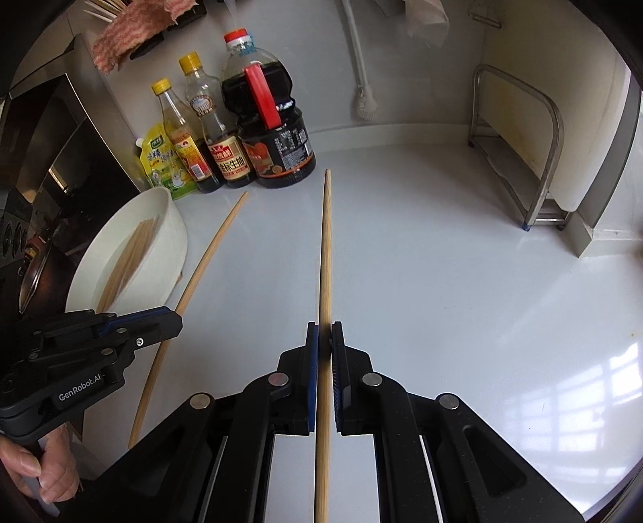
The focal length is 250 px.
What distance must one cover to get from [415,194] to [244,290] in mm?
252

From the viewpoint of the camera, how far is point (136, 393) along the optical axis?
0.740ft

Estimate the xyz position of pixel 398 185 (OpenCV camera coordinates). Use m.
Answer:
(0.106, -0.124, 0.322)

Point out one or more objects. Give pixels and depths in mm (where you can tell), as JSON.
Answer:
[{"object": "metal rack", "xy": [535, 161]}, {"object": "white countertop", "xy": [441, 261], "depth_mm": 243}]

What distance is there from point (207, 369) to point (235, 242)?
175mm

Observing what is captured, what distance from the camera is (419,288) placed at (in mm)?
232

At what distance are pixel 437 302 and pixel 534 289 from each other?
4.84 inches

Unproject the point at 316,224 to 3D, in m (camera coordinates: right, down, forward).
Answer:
(-0.008, -0.062, 0.310)

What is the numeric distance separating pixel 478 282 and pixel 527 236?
11.3 centimetres

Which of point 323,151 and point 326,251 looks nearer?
point 326,251

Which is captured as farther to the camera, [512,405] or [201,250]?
[201,250]

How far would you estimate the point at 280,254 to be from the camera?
0.295 m

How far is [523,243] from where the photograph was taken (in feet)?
0.745

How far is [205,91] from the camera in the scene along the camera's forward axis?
258mm

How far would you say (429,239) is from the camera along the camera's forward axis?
0.261 meters

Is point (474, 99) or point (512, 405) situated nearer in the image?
point (512, 405)

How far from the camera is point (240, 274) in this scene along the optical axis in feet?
0.964

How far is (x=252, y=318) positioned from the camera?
256mm
